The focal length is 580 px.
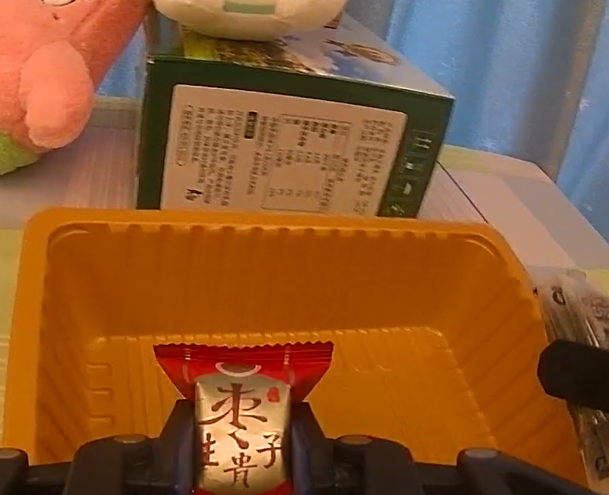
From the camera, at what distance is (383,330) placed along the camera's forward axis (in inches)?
13.80

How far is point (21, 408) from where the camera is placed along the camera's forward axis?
0.178 m

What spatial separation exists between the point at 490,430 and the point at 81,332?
0.762 feet

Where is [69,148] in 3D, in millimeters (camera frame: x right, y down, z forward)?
(-194, -84, 448)

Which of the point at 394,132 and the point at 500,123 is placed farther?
the point at 500,123

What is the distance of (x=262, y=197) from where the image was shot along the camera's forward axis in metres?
0.380

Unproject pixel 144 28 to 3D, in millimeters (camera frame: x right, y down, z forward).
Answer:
(-123, -175, 422)

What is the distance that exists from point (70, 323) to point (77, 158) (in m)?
0.220

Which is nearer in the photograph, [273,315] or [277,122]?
[273,315]

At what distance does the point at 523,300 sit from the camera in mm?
310

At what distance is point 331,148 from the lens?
0.372m

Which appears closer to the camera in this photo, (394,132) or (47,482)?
(47,482)

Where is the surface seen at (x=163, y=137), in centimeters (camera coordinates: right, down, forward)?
(-8.5, -6.8, 34.1)

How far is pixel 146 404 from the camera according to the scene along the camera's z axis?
0.267m

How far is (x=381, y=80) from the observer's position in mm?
361

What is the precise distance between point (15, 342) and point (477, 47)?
67.3 centimetres

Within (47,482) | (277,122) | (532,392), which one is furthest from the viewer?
(277,122)

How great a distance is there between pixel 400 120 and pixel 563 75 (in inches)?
14.81

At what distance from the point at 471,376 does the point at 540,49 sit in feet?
1.598

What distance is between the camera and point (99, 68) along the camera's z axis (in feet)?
1.331

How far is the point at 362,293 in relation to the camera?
33.3 centimetres

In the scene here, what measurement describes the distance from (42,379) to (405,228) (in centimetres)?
20.9

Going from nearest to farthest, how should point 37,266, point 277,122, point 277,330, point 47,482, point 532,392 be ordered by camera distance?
point 47,482
point 37,266
point 532,392
point 277,330
point 277,122
